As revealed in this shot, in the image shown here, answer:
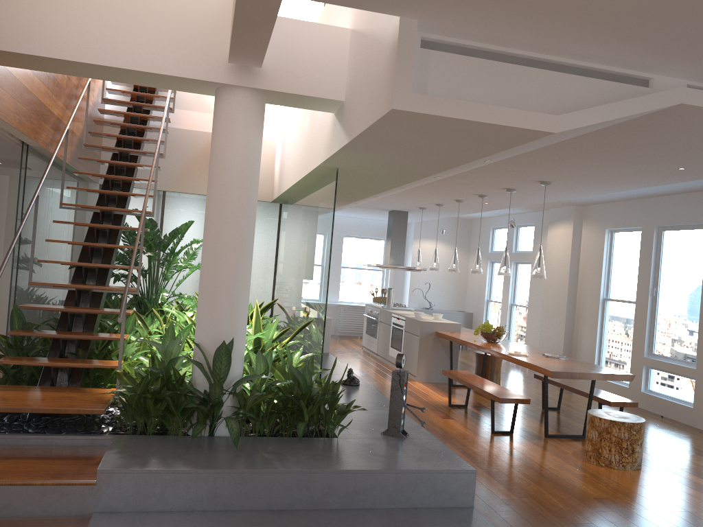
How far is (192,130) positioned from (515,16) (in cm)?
587

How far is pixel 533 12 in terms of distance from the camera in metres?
2.73

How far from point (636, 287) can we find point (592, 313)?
86cm

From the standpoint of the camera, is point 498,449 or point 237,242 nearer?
point 237,242

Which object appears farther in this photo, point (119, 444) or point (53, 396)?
point (53, 396)

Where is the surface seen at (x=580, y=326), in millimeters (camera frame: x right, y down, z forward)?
(3435, 953, 9134)

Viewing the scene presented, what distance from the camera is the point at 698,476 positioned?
16.6ft

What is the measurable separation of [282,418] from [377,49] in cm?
234

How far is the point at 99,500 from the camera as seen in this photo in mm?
3089

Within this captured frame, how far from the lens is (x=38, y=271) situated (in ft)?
18.4

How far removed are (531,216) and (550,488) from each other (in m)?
7.00

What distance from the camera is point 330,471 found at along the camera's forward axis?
3.37 meters

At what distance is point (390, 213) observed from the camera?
10.6 m

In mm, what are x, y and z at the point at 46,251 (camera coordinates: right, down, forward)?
(-2928, -115, 5841)

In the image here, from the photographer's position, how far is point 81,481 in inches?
121

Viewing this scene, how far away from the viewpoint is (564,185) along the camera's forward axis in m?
6.36

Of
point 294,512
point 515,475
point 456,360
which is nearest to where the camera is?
point 294,512

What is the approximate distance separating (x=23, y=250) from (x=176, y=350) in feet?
6.88

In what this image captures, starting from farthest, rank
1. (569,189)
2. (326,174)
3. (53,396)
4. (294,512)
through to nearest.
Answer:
(569,189) > (326,174) > (53,396) > (294,512)

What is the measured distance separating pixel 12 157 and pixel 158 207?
1877 mm

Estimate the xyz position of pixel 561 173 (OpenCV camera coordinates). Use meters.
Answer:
(1.96, -0.84, 5.70)

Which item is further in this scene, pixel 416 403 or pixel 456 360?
pixel 456 360

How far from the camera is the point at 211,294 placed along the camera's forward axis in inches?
151
